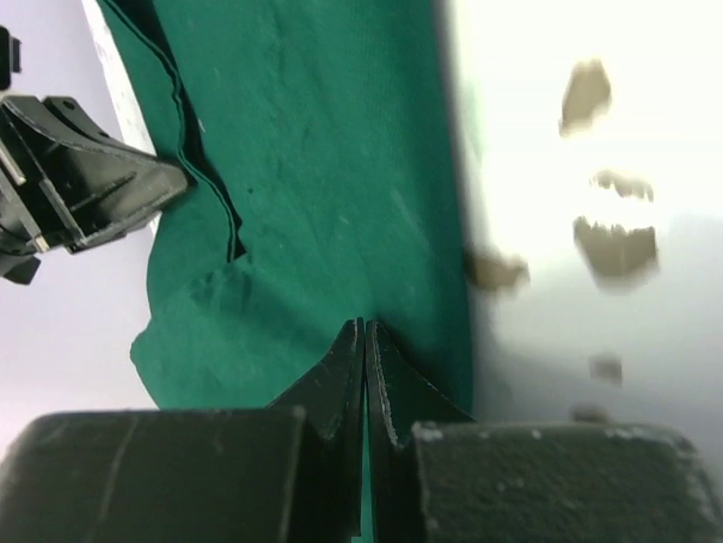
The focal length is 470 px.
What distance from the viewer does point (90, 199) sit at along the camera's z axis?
30.5 centimetres

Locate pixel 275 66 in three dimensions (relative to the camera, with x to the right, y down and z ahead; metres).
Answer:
(-0.028, -0.067, 0.154)

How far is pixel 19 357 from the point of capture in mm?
664

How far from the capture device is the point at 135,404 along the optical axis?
2.621 ft

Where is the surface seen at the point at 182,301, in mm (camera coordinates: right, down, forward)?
(-99, 17, 262)

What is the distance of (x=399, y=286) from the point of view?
0.122m

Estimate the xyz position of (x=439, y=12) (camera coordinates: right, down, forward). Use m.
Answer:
(0.015, -0.050, 0.090)

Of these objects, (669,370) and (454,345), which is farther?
(454,345)

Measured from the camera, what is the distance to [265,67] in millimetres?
162

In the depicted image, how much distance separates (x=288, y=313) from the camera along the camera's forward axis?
0.666 ft

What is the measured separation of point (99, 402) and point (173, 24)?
0.706 metres

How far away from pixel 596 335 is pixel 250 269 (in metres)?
0.177

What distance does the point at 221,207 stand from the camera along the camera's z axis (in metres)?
0.272

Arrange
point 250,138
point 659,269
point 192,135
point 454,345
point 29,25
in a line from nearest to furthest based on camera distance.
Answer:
point 659,269 → point 454,345 → point 250,138 → point 192,135 → point 29,25

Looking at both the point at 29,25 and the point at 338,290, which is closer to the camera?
the point at 338,290

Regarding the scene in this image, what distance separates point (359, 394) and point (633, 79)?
0.069 metres

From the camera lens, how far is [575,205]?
78 millimetres

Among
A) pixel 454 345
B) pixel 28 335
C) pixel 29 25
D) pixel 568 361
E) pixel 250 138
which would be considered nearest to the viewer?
pixel 568 361

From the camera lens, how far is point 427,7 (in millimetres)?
90

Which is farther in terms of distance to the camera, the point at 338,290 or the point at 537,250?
the point at 338,290

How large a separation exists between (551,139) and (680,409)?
4.9 cm

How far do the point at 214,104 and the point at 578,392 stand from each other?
0.202 m

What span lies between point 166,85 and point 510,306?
25.5 cm
